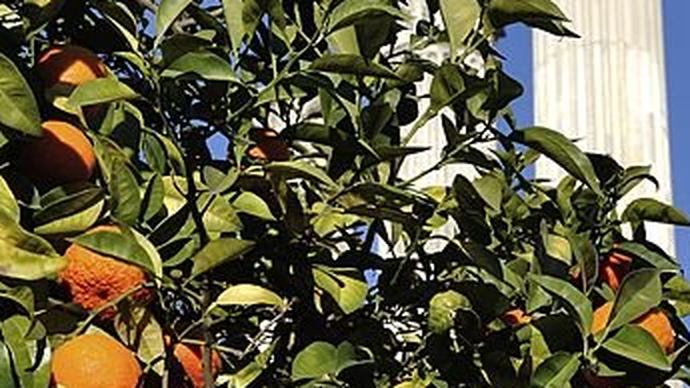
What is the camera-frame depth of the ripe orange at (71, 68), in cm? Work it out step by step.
Edge pixels: (35, 69), (108, 69)
True size across the line of sight ≈ 12.9 cm
Size in the image = 108 - 35 = 73 px
Focal length ≈ 2300 px
Depth = focal length × true size / size in the image = 2300 × 12.9 / 73 = 406.4 cm
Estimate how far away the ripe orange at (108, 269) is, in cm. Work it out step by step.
Edge pixels: (59, 280), (137, 245)
True size across the line of sight ≈ 13.4 cm
Size in the image = √((137 - 59)² + (280 - 245)²) = 85 px
Depth = focal length × true size / size in the image = 2300 × 13.4 / 85 = 362.6 cm
